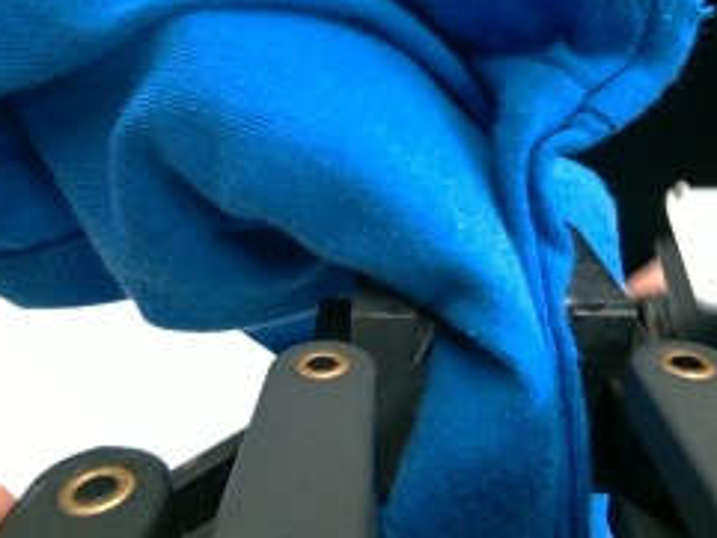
point-to-point distance the blue cloth at pixel (212, 153)–the point at (25, 52) ... 0.029 metres
camera range to the blue cloth at pixel (212, 153) ... 0.085 metres
measured depth of the point at (352, 426) ... 0.068 metres
range to the point at (251, 129) ... 0.082 metres
